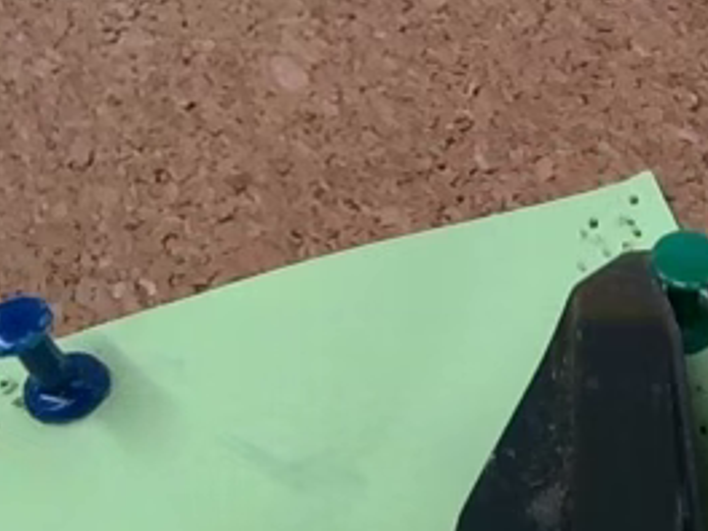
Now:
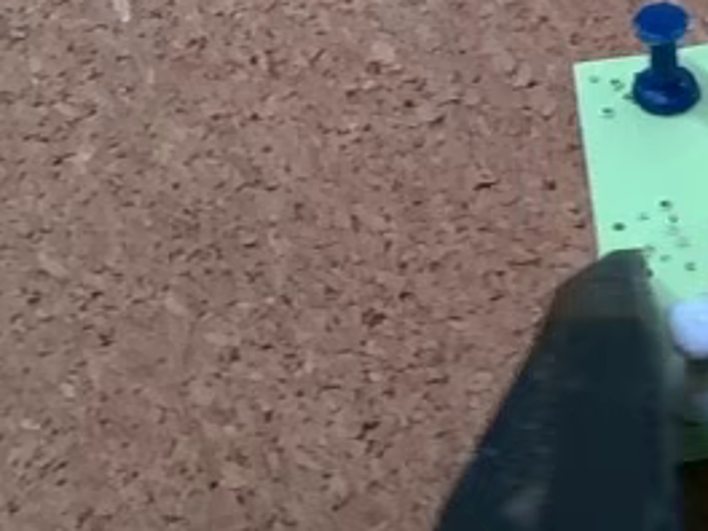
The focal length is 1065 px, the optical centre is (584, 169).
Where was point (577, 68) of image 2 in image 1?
out of view
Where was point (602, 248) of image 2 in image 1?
out of view
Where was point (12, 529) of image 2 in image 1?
out of view
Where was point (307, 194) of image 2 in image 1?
out of view
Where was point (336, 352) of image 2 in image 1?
out of view
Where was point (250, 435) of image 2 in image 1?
out of view
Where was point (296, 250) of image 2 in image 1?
out of view
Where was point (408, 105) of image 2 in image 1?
out of view
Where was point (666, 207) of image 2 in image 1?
out of view
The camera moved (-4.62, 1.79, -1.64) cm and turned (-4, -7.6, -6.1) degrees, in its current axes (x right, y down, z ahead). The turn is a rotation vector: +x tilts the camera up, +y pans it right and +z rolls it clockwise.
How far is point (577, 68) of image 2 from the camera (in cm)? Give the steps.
In image 1: out of view, so can't triangulate
Depth by eye ≈ 12.5 cm
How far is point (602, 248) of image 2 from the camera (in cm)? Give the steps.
In image 1: out of view, so can't triangulate
Depth by eye ≈ 11.1 cm
